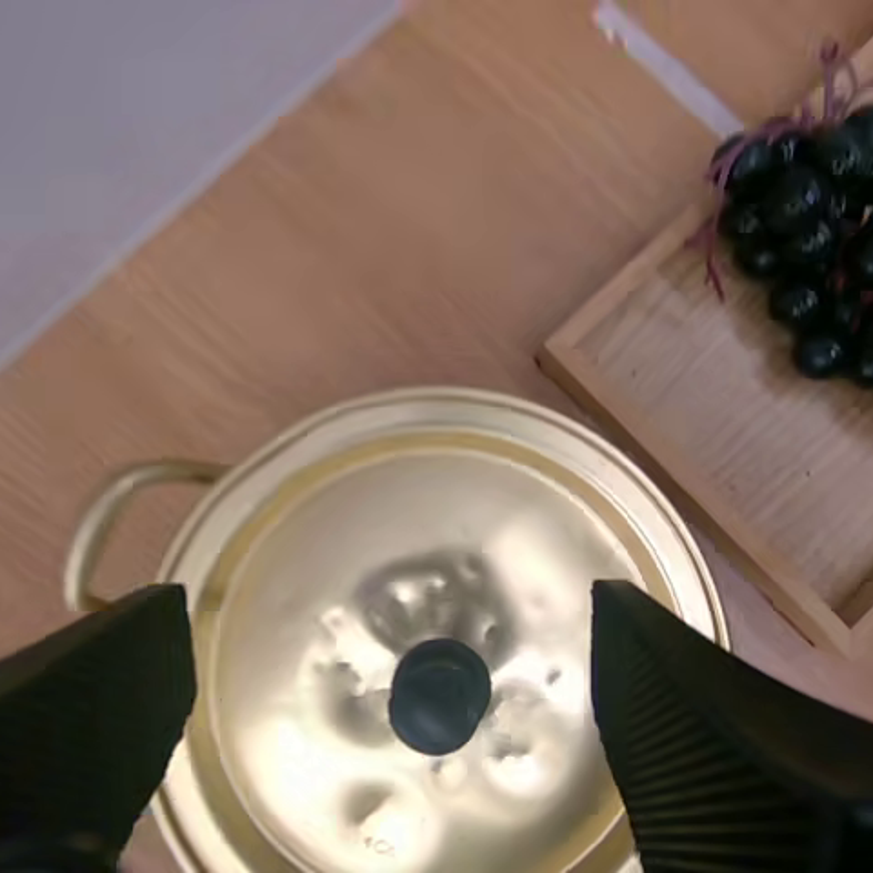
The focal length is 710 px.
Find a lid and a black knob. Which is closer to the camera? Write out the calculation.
Lid: pixel (508, 544), depth ≈ 20.8 cm
Black knob: pixel (437, 695), depth ≈ 17.6 cm
Depths: 17.6 < 20.8
Closer: black knob
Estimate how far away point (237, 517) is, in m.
0.204
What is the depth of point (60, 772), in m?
0.081
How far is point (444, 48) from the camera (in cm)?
29.9
